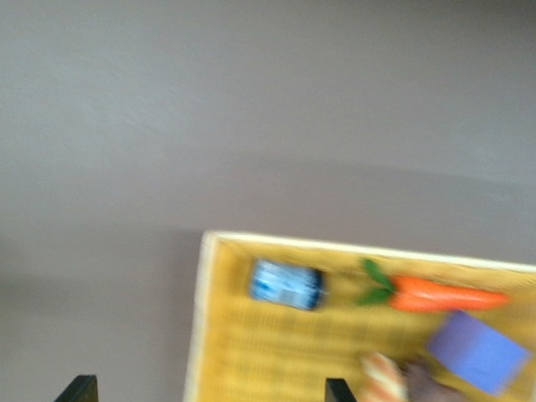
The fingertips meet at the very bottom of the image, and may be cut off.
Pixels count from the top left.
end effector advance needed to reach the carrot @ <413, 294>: 26.6 centimeters
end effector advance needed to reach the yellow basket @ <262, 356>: 31.0 centimeters
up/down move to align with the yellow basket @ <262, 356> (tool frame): 11.6 centimeters down
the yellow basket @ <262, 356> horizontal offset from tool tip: 4.0 centimeters right
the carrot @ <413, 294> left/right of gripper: Right
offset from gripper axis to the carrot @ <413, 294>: 20.4 centimeters right / 2.6 centimeters down
